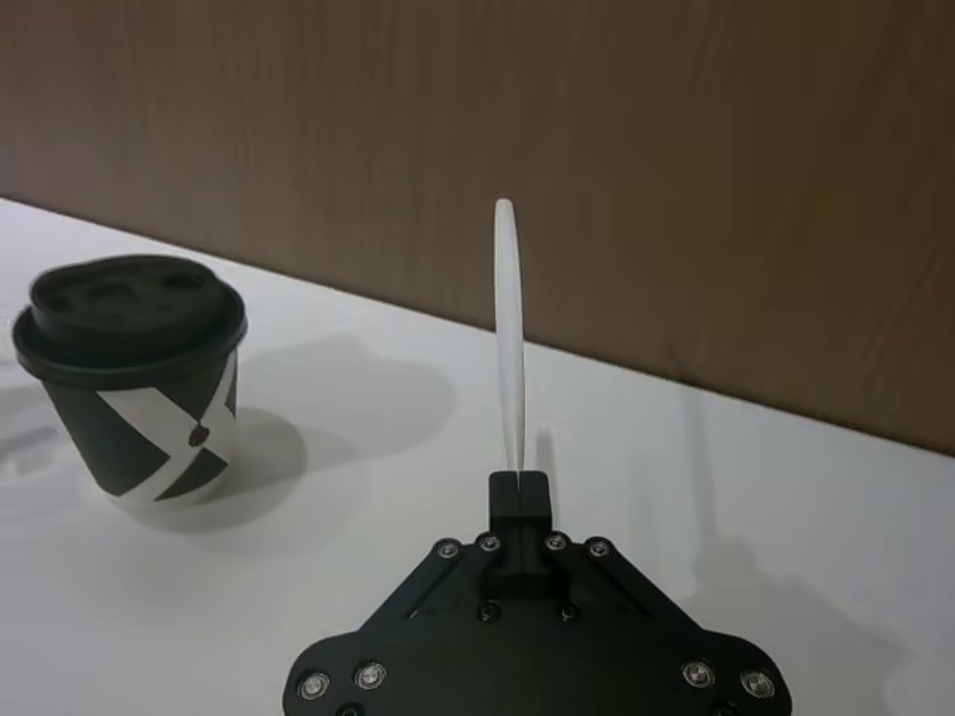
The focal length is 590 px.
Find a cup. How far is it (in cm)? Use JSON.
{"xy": [130, 339], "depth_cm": 21.3}
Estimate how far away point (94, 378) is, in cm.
21.4
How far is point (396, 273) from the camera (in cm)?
46.2
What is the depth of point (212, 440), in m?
0.261
